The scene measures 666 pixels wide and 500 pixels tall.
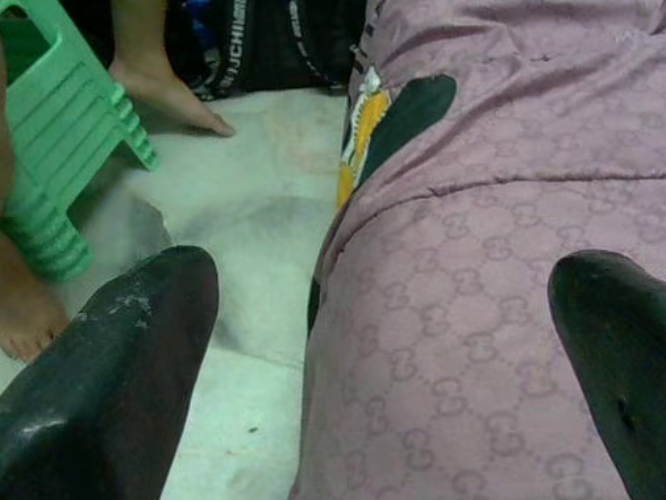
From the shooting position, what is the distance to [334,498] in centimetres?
23.1

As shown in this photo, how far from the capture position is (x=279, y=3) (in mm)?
1013

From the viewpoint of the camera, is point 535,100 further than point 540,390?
Yes

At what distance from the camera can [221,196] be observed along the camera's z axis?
96.5cm

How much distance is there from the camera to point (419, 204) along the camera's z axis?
28.9cm

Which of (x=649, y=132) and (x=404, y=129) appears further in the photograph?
(x=404, y=129)

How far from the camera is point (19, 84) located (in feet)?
2.495

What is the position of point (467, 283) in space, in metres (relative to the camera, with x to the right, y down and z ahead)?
(0.061, 0.015, 0.241)

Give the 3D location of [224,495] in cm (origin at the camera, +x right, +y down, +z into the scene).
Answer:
(-12.6, 28.7, 63.6)

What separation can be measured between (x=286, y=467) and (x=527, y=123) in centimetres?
50.2

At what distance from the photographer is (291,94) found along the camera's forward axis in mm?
1142

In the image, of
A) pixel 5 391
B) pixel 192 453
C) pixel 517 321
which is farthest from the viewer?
pixel 192 453

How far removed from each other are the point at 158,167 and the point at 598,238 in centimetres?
93.6

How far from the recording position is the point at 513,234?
251mm

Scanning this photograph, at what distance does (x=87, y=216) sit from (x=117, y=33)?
1.057 feet

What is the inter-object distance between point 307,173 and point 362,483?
2.589 ft

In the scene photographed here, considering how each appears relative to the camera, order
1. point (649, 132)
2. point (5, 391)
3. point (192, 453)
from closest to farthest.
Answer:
1. point (5, 391)
2. point (649, 132)
3. point (192, 453)

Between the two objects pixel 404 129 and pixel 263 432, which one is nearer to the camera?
pixel 404 129

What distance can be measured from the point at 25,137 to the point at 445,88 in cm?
66.6

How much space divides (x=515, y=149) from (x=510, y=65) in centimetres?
8.6

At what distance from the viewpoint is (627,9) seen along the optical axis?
0.363 metres

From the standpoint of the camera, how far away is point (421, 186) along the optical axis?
299mm

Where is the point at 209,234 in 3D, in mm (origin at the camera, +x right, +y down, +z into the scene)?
(-205, -25, 908)
